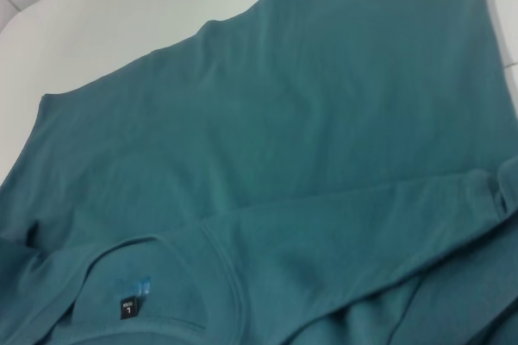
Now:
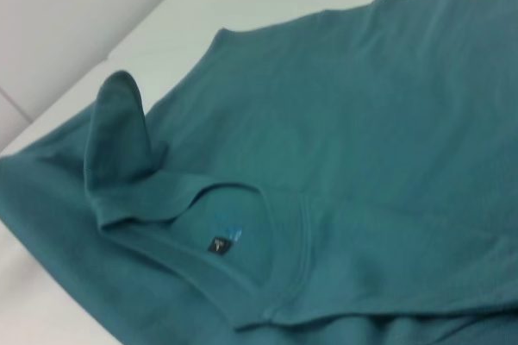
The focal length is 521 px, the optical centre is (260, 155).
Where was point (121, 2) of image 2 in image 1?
out of view
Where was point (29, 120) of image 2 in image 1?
out of view
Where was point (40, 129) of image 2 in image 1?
out of view
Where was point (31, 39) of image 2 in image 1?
out of view
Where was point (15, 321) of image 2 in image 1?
out of view
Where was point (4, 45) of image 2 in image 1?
out of view
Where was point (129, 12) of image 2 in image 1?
out of view
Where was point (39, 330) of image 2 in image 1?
out of view
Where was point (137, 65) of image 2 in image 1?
out of view
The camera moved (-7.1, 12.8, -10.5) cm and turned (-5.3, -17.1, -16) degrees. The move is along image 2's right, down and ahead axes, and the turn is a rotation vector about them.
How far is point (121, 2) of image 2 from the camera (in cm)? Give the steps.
Same point in image 1: out of view, so can't triangulate
Depth by eye ≈ 107.2 cm
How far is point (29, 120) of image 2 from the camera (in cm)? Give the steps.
Same point in image 1: out of view, so can't triangulate
Depth by eye ≈ 97.2 cm
